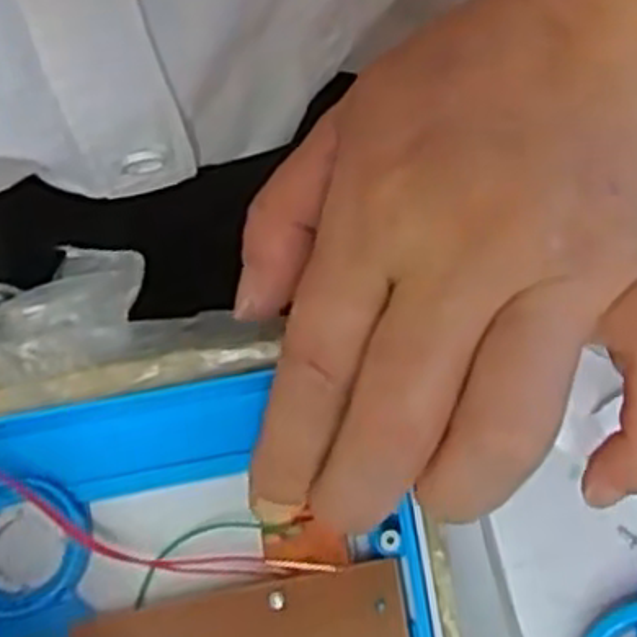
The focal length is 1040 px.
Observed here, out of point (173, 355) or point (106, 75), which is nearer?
point (106, 75)

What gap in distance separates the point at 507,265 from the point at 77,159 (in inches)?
4.17

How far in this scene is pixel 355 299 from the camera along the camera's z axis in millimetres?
222

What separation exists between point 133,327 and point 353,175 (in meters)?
0.08

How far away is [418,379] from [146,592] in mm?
95

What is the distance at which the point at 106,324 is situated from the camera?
10.91 inches

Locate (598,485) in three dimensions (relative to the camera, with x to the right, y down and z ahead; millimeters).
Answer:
(58, 35, 212)

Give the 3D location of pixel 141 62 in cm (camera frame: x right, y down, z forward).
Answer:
(-3.8, -5.6, 23.2)

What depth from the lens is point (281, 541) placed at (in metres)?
0.26

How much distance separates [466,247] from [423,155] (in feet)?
0.08

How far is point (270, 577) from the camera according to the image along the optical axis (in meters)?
0.25

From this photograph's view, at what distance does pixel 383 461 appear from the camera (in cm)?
21.5

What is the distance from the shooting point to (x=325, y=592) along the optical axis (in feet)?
0.81

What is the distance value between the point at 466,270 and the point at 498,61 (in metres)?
0.05

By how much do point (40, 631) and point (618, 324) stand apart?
15.3 centimetres

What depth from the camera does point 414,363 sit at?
211mm

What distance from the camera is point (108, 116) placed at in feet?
0.80

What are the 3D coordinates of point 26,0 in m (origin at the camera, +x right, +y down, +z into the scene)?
(-0.058, -0.065, 0.220)

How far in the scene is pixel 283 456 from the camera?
0.24m
